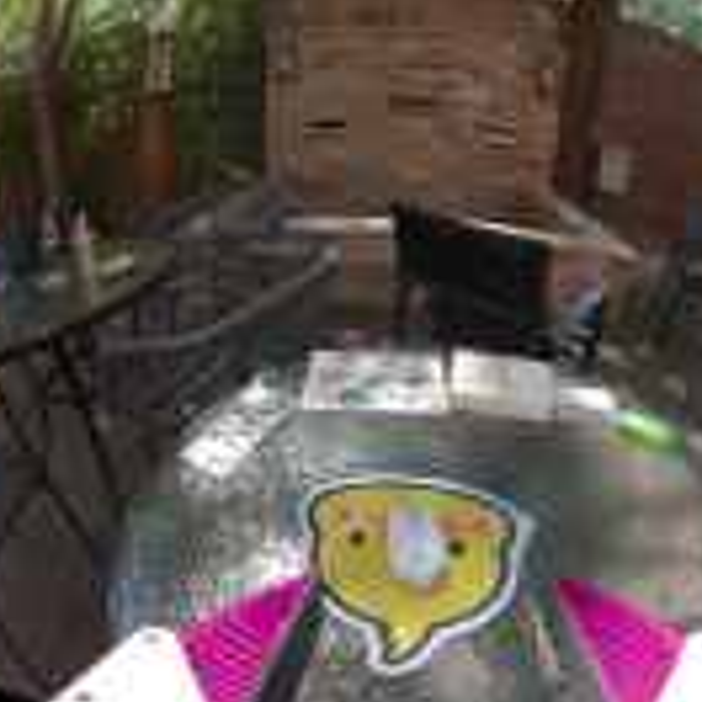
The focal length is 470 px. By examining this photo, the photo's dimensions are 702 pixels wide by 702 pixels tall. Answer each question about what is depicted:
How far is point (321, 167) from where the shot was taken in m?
3.990

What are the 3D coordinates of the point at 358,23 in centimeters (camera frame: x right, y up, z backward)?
(-8.4, 290.9, -334.1)

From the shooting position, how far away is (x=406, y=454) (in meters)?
0.572

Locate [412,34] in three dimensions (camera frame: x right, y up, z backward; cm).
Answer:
(37.5, 276.0, -329.6)

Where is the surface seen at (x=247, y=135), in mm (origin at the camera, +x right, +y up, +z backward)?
(-961, 1878, -3676)

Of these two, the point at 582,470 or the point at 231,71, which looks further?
the point at 231,71

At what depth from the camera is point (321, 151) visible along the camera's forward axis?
154.03 inches

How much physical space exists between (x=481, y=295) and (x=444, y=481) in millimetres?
753

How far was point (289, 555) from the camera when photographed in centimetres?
44.4

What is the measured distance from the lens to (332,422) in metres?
0.628

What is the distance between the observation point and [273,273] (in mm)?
1387

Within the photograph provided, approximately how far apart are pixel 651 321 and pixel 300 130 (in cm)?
323.8

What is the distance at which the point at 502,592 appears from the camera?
0.393 metres

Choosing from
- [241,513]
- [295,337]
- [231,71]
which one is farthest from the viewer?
[231,71]

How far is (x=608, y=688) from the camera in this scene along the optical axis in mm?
68

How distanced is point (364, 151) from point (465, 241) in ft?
10.331

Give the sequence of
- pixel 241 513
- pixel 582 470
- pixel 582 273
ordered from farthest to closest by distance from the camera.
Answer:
pixel 582 273
pixel 582 470
pixel 241 513

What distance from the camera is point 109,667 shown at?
0.078m

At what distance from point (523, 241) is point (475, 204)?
10.201ft

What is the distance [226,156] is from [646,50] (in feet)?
13.276

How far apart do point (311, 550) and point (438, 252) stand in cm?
93.5

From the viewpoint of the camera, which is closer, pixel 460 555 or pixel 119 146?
pixel 460 555

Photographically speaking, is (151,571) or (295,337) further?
(295,337)
